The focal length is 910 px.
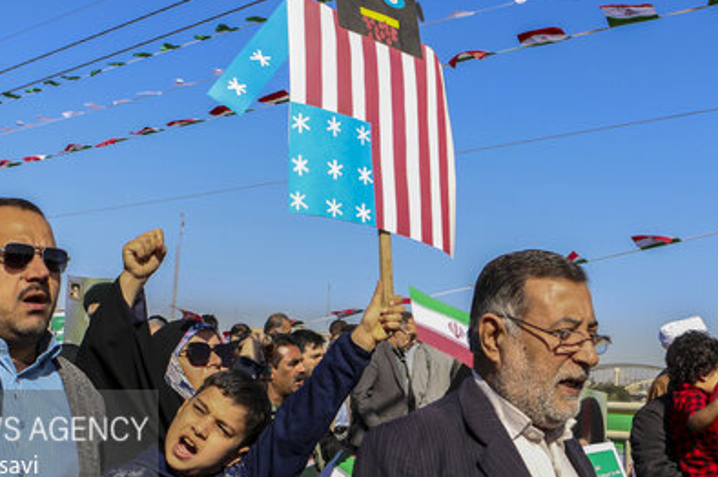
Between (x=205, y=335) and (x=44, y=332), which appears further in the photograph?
(x=205, y=335)

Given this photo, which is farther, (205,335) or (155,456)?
(205,335)

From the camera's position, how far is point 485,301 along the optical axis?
2.92 meters

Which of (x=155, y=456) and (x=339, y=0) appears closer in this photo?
(x=155, y=456)

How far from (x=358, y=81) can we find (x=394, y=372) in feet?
12.0

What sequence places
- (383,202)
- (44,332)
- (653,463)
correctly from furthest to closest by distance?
(653,463) > (383,202) > (44,332)

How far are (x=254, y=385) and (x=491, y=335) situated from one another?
111 centimetres

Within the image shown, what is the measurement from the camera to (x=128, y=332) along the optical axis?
354 centimetres

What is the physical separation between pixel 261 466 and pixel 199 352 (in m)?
1.36

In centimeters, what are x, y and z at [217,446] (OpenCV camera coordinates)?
(-52, 77, 334)

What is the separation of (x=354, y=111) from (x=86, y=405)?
2236mm

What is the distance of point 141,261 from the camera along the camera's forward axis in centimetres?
347

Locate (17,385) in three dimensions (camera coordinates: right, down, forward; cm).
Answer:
(-94, 40, 248)

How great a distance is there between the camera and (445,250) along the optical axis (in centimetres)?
484

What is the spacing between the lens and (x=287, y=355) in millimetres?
6210

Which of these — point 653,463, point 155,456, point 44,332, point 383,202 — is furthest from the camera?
point 653,463

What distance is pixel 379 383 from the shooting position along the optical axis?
7.64m

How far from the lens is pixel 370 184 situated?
4.39 m

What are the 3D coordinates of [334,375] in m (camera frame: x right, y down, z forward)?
(-0.09, 0.50, 3.34)

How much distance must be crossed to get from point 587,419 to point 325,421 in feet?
18.1

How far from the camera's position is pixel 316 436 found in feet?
10.8

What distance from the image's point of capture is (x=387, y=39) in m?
4.72

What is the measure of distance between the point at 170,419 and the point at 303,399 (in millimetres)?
847
